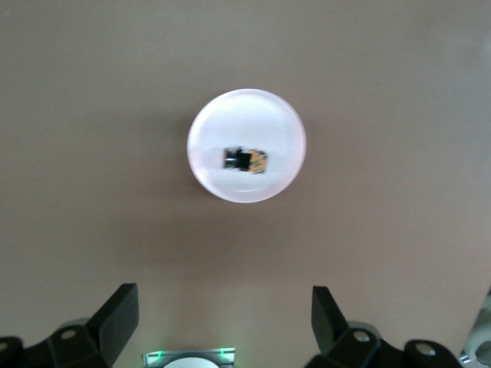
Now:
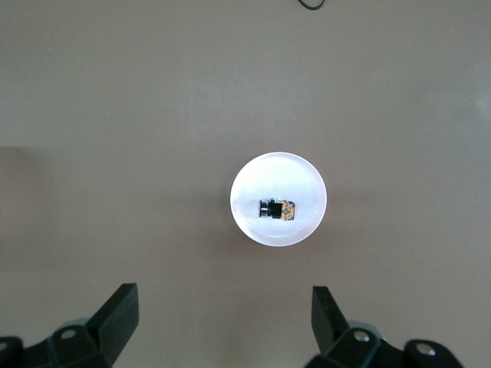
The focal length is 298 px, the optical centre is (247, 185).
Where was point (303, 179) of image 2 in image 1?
[278, 125]
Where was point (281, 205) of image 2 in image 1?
[249, 155]
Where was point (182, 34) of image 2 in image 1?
out of view
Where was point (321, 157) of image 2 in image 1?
[301, 98]
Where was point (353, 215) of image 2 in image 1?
[331, 169]
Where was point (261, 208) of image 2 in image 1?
[225, 159]
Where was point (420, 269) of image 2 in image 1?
[391, 227]
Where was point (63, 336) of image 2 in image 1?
on the gripper
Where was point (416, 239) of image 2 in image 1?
[393, 197]
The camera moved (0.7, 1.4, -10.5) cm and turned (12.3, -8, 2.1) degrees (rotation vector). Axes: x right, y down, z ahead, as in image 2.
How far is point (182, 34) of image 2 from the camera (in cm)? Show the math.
Same point in image 1: out of view, so can't triangulate
Depth ~ 55.4 cm
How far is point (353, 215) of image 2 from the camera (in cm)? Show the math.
Same point in image 1: (331, 169)
Lens distortion: small
Without the rotation = (331, 169) rotated by (-12.3, 8, -2.1) degrees = (380, 230)
Parallax in x = 380 - 353 = 27 px
Pixels from centre = 380 - 247 = 133 px
Depth = (focal length * move right - pixels from centre * move ahead) / parallax = (298 * 0.7 - 133 * (-10.5)) / 27 = (208.6 - (-1396.5)) / 27 = 1605.1 / 27 = 59.4 cm
